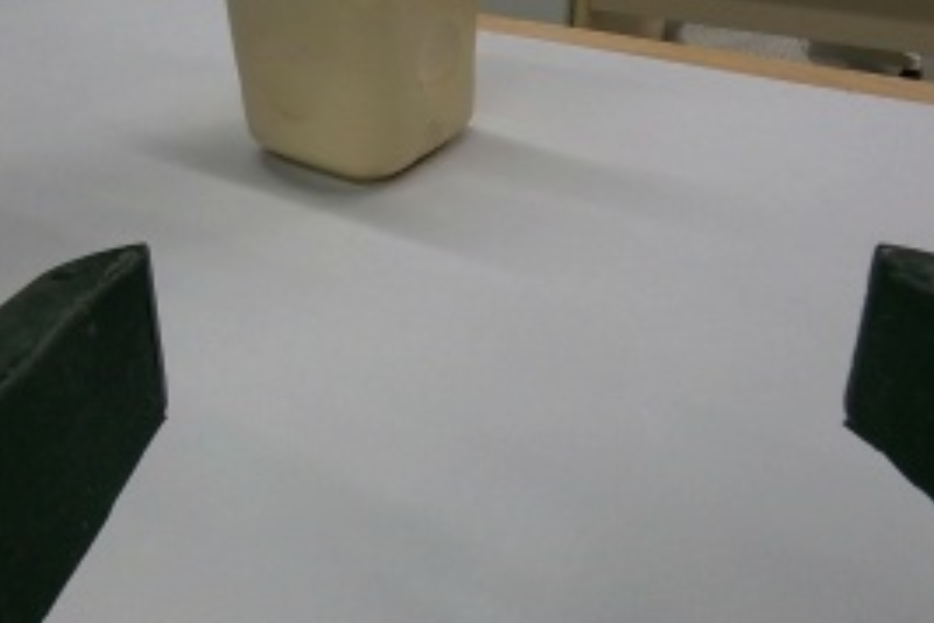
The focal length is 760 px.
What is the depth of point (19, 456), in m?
0.065
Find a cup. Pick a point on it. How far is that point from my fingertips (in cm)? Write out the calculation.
Where the fingertips would meet: at (496, 271), depth ≈ 11.2 cm
Cup: at (351, 19), depth ≈ 26.6 cm
Ahead = object depth − fingertip depth = 26.6 − 11.2 = 15.4 cm
Right of the fingertips ≈ -3.8 cm
Down from the fingertips ≈ -7.9 cm
Straight-line distance = √(ahead² + right² + down²) = √(15.4² + (-3.8)² + (-7.9)²) = 17.7 cm
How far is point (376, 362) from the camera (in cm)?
21.9
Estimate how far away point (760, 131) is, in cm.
34.2
